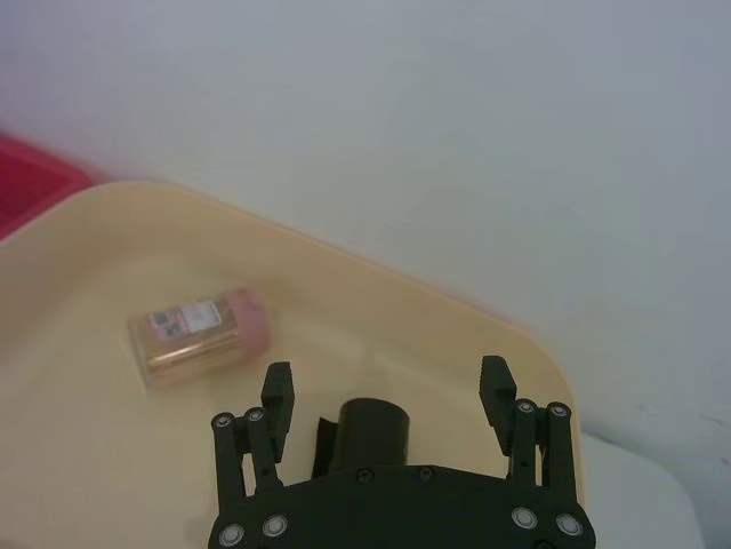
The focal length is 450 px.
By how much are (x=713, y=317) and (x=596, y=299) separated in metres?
0.06

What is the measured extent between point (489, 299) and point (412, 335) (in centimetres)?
6.1

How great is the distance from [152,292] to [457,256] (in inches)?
8.46

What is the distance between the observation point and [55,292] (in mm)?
288

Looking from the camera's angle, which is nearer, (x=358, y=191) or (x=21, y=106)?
(x=358, y=191)

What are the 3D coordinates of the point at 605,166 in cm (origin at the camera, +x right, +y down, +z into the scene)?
(11.7, -5.3, 21.8)

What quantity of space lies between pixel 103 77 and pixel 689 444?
48.6 cm

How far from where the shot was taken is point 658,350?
0.919 ft

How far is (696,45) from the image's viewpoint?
0.18 meters

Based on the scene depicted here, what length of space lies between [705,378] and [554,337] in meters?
0.10

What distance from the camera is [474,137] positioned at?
233 mm

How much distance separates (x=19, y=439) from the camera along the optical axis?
0.805ft

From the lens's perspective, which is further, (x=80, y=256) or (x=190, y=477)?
(x=80, y=256)

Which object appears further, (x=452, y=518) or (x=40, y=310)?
(x=40, y=310)

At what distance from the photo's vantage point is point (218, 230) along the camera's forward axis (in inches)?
12.15

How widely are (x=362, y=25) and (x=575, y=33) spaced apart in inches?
3.78

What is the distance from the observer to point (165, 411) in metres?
0.28

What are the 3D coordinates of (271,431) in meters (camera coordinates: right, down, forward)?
(-0.031, 0.051, 0.145)

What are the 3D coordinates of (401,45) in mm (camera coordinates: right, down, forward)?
(16, -110, 215)

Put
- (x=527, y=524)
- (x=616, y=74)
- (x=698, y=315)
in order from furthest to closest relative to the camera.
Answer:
(x=698, y=315) > (x=616, y=74) > (x=527, y=524)

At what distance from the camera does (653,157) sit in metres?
0.21

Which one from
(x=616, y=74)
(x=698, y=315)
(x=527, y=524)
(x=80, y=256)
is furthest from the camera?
(x=80, y=256)

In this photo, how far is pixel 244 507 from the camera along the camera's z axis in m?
0.10
